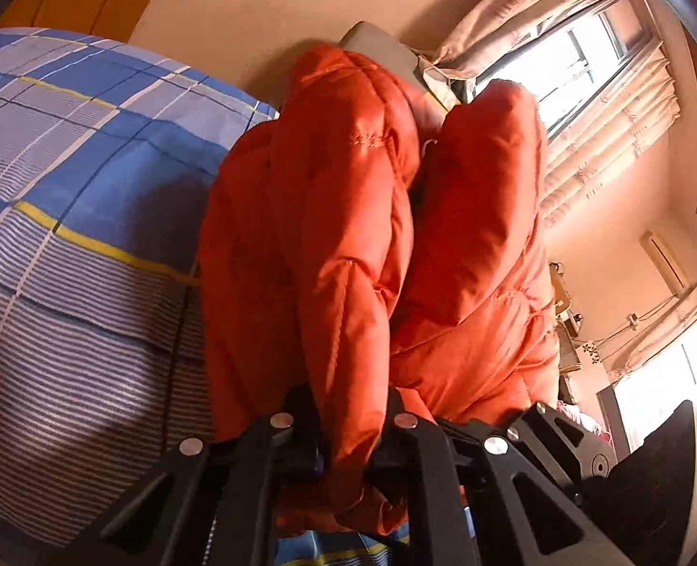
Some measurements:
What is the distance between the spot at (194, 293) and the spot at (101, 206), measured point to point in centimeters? 8.6 centimetres
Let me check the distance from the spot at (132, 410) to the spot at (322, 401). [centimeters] 9.0 centimetres
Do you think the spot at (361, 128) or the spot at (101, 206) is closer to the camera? the spot at (361, 128)
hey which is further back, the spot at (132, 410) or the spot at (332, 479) the spot at (132, 410)
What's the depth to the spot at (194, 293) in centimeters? 14.8 centimetres
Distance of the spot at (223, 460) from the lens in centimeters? 6.3 centimetres
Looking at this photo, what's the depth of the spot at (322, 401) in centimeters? 7.8 centimetres
